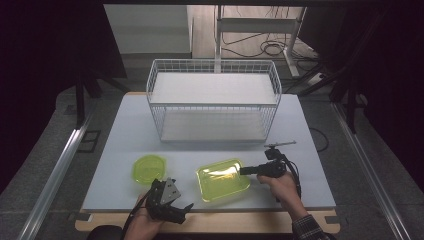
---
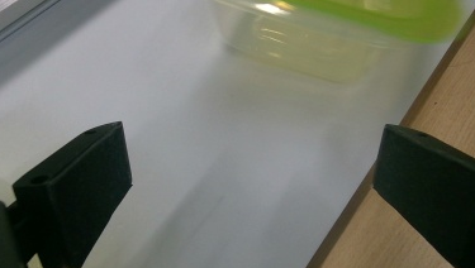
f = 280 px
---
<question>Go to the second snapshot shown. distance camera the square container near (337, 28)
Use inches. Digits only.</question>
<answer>6.8</answer>
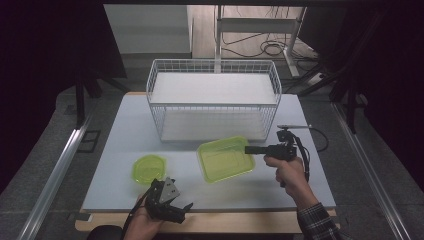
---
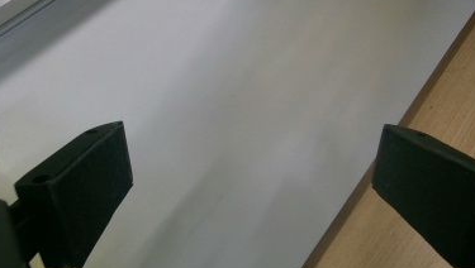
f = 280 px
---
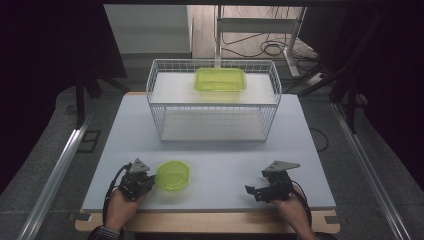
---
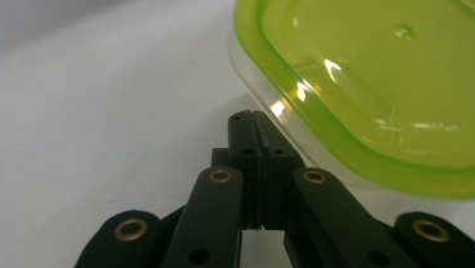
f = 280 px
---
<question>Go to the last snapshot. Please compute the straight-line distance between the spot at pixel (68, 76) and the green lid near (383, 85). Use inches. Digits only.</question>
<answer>6.7</answer>
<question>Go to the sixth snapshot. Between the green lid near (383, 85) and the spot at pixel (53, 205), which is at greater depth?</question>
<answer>green lid near (383, 85)</answer>
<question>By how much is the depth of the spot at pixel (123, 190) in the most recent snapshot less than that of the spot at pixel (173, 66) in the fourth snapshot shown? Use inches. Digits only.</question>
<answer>2.1</answer>
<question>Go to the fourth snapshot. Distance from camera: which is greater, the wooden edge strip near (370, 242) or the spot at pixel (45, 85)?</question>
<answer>spot at pixel (45, 85)</answer>
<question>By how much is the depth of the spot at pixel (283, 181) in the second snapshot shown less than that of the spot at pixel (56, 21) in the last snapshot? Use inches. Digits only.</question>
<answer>1.0</answer>
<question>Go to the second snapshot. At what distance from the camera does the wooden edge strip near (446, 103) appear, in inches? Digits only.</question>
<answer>6.2</answer>
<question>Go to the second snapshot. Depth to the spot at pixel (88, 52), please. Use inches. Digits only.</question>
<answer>7.2</answer>
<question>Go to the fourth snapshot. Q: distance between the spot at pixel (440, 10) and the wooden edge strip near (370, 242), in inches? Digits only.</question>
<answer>6.1</answer>
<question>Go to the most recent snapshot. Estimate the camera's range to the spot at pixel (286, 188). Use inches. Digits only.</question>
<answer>3.2</answer>
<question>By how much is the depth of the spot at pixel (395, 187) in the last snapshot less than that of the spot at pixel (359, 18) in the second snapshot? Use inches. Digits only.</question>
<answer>1.9</answer>
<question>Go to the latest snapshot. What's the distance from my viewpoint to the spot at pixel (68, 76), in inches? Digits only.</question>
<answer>5.5</answer>
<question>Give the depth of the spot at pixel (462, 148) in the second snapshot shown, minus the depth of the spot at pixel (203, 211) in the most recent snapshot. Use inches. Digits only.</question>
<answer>3.1</answer>
